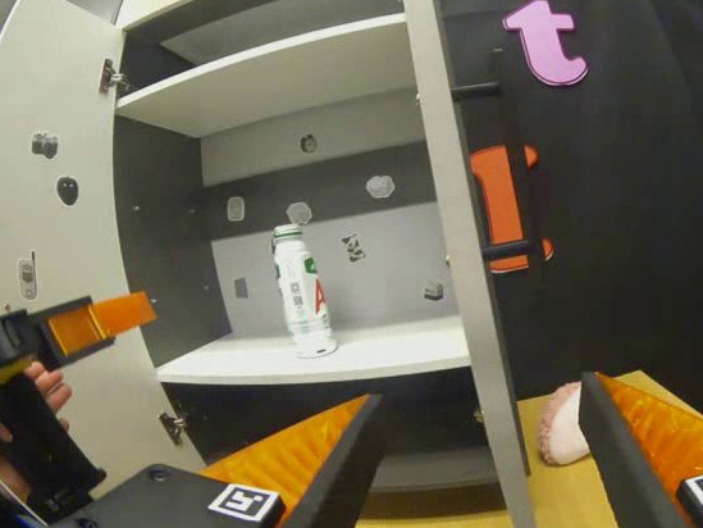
[request] Could you figure out which of the soft pink plush toy @ 560,424 and the spot at pixel 278,479 is farther away?
(A) the spot at pixel 278,479
(B) the soft pink plush toy @ 560,424
[reply] B
[request] Could you figure out which of the spot at pixel 419,247 and the spot at pixel 161,331 is farther away?
(A) the spot at pixel 419,247
(B) the spot at pixel 161,331
[reply] A
[request] Could you figure out which of the spot at pixel 351,213 and the spot at pixel 639,397 is farther away?
(A) the spot at pixel 351,213
(B) the spot at pixel 639,397
[reply] A
[request] What distance separates the spot at pixel 589,18 from the camera?
(A) 0.746 metres
(B) 1.610 metres
(C) 0.346 metres
[reply] A
[request] Estimate depth: the spot at pixel 270,286.
(A) 3.871 metres
(B) 1.833 metres
(C) 0.867 metres
[reply] C
[request] Distance, the spot at pixel 639,397 to the soft pink plush toy @ 560,424?
(A) 1.029 metres
(B) 0.723 metres
(C) 1.466 metres
[reply] B
